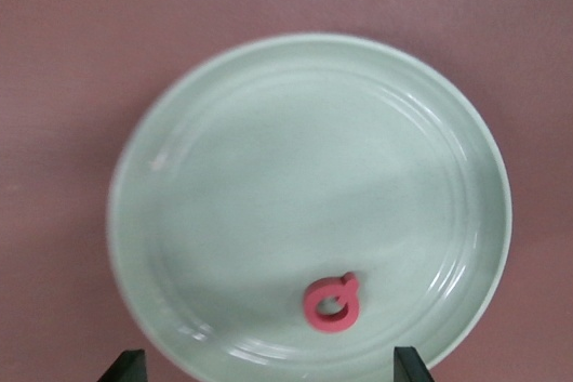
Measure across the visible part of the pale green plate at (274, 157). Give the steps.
Real size ≈ 19.5 cm
Edge pixels: (136, 319), (483, 121)
Size in the image = √((483 − 136)² + (319 − 121)²) = 400 px
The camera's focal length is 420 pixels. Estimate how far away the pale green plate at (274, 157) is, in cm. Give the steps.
Distance from the camera = focal length × real size / size in the image = 420 × 19.5 / 400 = 20.5 cm
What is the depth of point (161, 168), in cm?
20.9
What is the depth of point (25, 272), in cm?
23.7
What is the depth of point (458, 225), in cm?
22.2
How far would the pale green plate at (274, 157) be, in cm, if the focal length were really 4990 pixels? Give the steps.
Distance from the camera = focal length × real size / size in the image = 4990 × 19.5 / 400 = 243.3 cm
